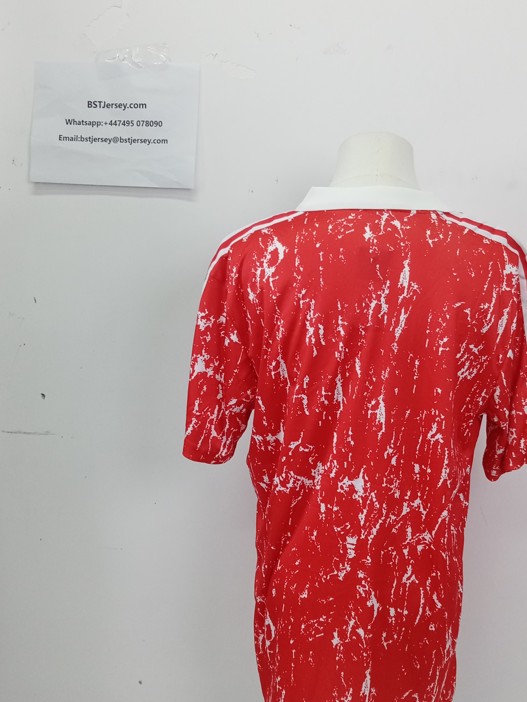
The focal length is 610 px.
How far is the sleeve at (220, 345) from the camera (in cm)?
87.0
